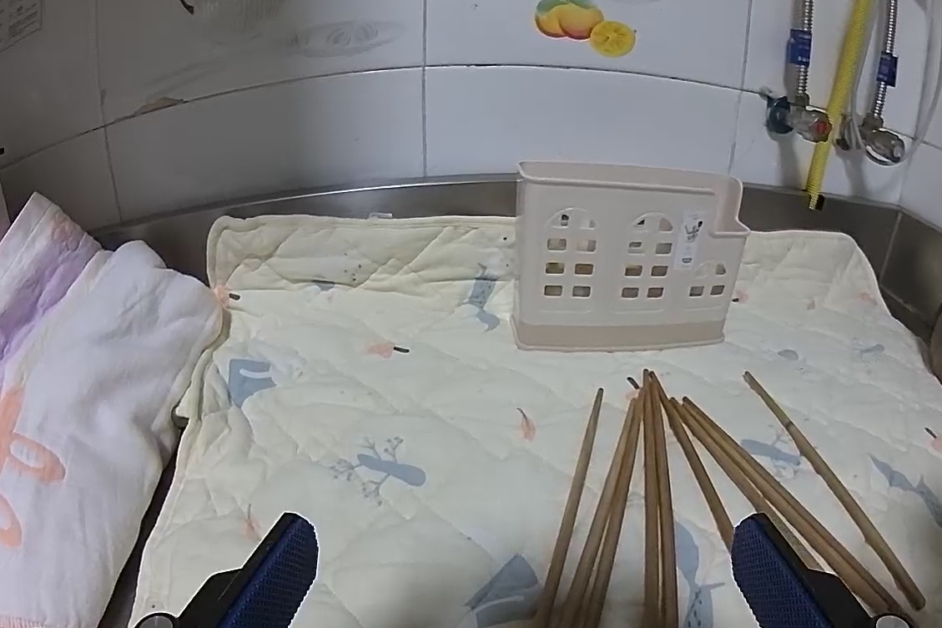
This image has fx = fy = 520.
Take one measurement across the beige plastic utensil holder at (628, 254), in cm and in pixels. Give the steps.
Real span ≈ 15.6 cm
Edges: (626, 349), (635, 167)
Span in pixels = sqrt((635 - 626)^2 + (349 - 167)^2) = 182 px
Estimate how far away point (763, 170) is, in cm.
52.4
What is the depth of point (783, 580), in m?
0.08
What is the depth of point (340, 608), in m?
0.23
